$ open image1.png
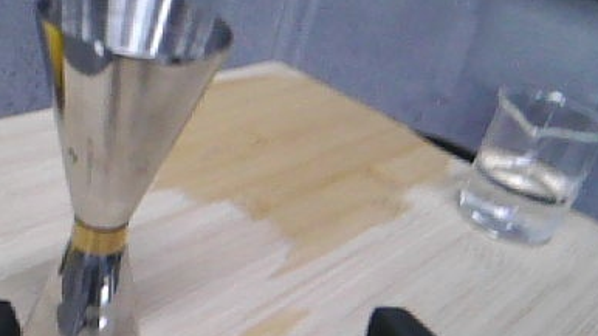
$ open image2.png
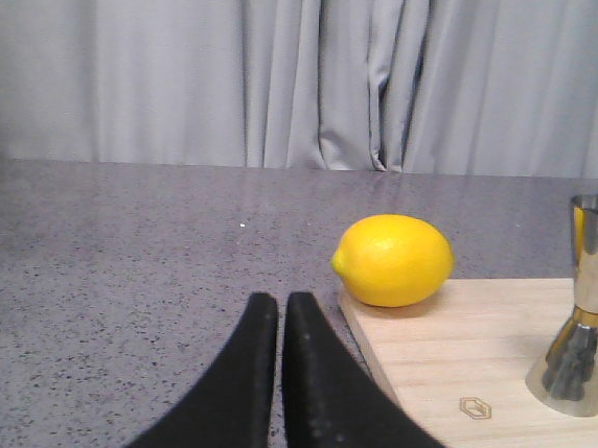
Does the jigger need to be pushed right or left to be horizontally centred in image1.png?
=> Right
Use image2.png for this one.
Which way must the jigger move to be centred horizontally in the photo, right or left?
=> Left
